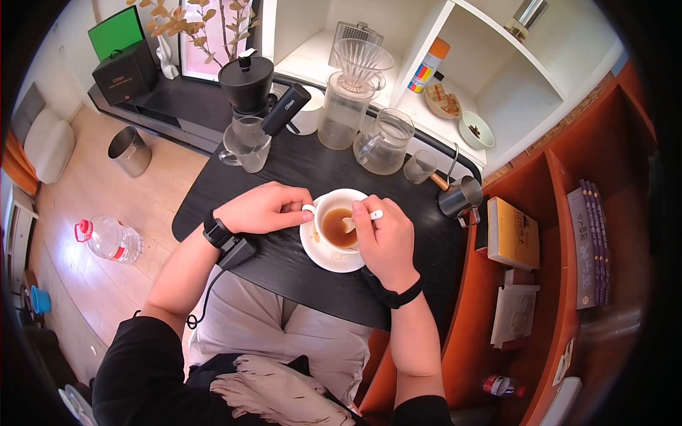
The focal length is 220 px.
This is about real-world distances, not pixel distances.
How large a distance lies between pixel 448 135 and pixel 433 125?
0.053 m

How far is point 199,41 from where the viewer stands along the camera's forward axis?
477 millimetres

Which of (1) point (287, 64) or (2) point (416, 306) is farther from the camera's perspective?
(1) point (287, 64)

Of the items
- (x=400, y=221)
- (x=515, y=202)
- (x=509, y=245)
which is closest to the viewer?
(x=400, y=221)

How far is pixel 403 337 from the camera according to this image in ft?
0.969

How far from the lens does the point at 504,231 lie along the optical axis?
44.9 centimetres

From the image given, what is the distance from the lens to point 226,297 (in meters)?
0.427

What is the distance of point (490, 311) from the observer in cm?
46.3

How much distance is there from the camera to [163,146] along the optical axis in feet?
3.470

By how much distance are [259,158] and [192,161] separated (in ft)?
3.093

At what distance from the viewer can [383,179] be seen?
46.1 centimetres

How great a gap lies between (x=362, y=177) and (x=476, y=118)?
43.0 cm

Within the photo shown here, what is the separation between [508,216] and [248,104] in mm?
691

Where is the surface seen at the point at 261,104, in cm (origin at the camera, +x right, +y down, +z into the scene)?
(-12.7, -18.6, 34.8)

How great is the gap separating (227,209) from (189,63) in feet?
4.325

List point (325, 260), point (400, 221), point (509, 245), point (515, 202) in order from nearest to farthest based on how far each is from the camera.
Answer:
point (400, 221)
point (325, 260)
point (509, 245)
point (515, 202)

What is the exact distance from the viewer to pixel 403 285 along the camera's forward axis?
283 millimetres

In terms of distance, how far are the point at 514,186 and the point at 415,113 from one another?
0.373 metres

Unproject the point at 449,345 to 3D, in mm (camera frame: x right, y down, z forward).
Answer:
(298, 351, 412)

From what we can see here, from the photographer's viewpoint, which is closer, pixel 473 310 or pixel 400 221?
pixel 400 221

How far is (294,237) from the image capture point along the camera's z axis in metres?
0.377

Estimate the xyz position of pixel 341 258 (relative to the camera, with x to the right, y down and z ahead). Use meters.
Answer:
(0.016, 0.090, 0.375)
